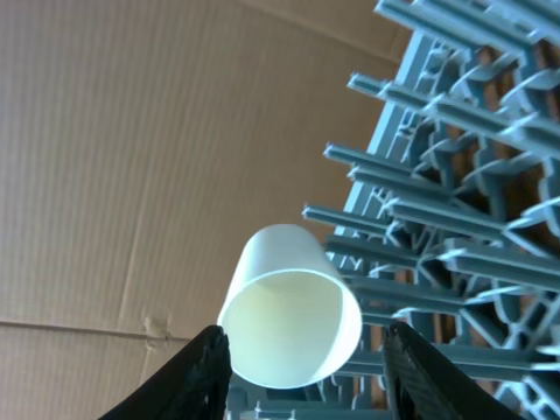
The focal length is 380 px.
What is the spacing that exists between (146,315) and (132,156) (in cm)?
18.8

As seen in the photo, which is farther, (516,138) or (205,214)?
(205,214)

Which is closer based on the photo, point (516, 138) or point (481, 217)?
point (516, 138)

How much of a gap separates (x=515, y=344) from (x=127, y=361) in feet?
1.40

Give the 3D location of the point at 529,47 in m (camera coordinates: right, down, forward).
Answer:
(0.152, -0.099, 0.221)

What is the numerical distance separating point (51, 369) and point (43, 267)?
13.7cm

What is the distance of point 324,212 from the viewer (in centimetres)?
30.5

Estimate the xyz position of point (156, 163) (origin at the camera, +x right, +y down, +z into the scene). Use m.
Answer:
(-0.119, -0.045, 0.375)

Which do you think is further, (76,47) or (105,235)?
(105,235)

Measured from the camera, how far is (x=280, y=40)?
348mm

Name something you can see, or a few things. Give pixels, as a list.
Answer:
- cup [291, 308]

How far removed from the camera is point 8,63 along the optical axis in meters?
0.32

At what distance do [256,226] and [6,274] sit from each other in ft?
0.84

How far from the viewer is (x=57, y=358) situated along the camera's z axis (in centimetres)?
44.3

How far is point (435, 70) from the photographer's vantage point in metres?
0.31

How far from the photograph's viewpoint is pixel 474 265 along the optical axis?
14.7cm

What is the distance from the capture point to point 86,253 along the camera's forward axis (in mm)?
399

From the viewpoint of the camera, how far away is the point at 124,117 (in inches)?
13.88
